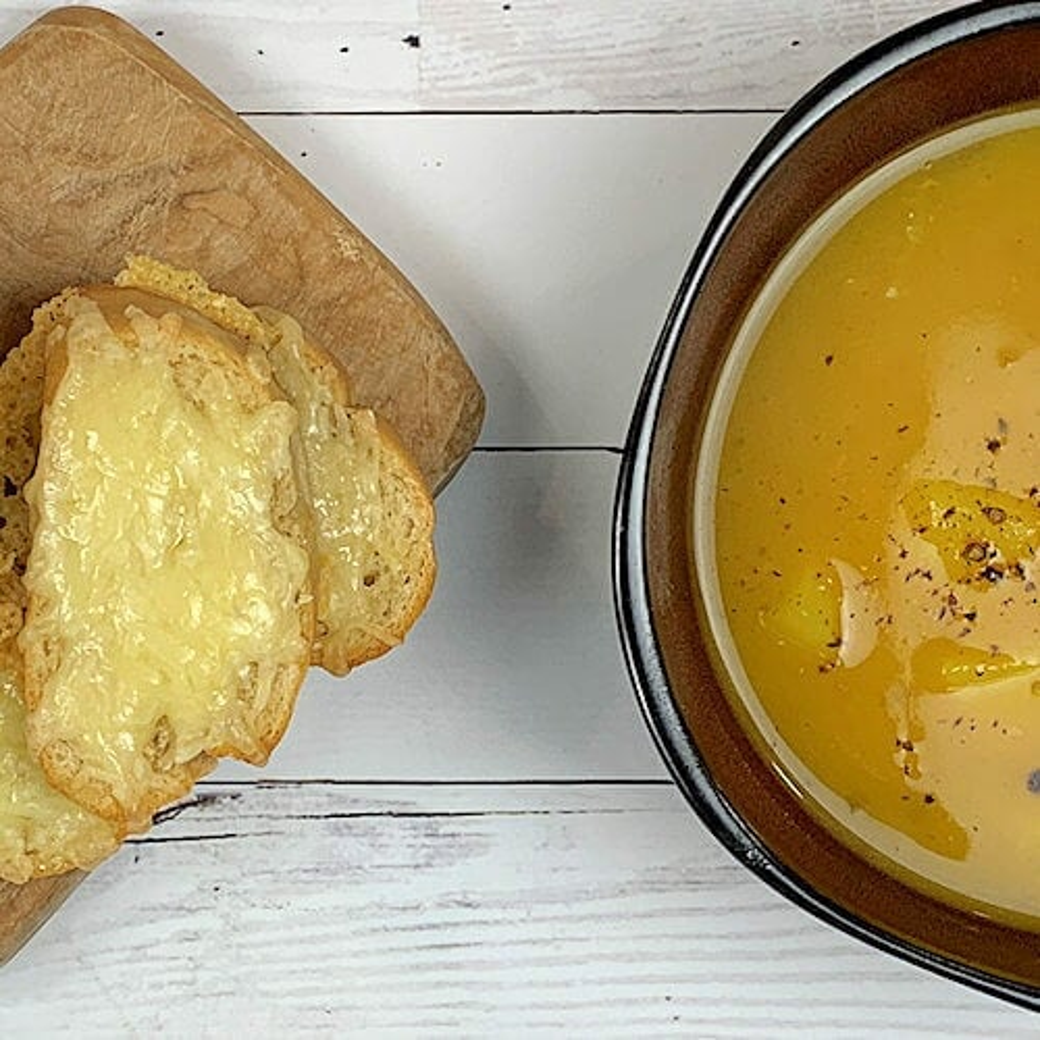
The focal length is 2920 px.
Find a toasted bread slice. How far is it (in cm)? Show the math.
Location: (161, 558)
Edge pixels: (140, 824), (144, 300)
Apparent size = sqrt((144 - 140)**2 + (824 - 300)**2) = 524 px
True size ~ 10.5 cm
Distance = focal length * true size / apparent size = 2920 * 10.5 / 524 = 58.5 cm
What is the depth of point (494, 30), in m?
0.648
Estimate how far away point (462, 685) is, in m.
0.656
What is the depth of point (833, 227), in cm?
59.0
